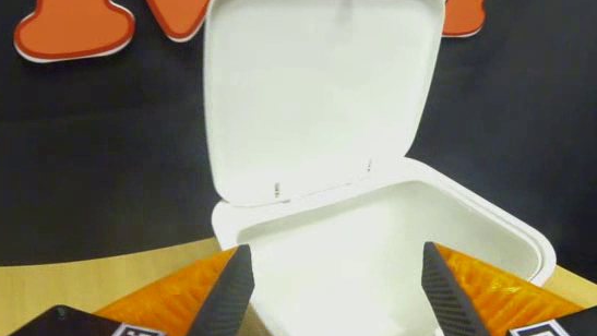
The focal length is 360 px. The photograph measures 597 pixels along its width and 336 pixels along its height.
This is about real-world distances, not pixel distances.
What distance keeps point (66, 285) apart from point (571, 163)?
973 millimetres

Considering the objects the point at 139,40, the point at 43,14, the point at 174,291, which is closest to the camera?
the point at 174,291

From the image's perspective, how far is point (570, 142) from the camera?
51.5 centimetres

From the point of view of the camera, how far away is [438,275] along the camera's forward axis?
125 millimetres

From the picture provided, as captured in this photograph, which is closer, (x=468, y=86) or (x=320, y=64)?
(x=320, y=64)

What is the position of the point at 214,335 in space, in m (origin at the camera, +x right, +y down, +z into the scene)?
(-0.029, 0.065, 0.103)

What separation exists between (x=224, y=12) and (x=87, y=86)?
23.5 centimetres

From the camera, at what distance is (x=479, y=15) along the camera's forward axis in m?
0.41

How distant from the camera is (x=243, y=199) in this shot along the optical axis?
0.964 ft

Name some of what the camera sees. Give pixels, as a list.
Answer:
- bin (390,258)

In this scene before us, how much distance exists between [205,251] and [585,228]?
0.85 m

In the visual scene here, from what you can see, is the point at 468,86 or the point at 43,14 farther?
the point at 468,86

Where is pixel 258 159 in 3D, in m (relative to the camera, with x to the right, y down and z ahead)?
(-0.033, -0.007, 0.284)

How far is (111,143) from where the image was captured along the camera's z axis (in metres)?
0.39

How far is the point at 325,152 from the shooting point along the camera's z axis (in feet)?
1.04

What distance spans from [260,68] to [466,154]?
47.5 cm

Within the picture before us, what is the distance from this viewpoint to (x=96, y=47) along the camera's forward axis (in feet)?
0.98

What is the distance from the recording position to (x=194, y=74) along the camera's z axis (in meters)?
0.40
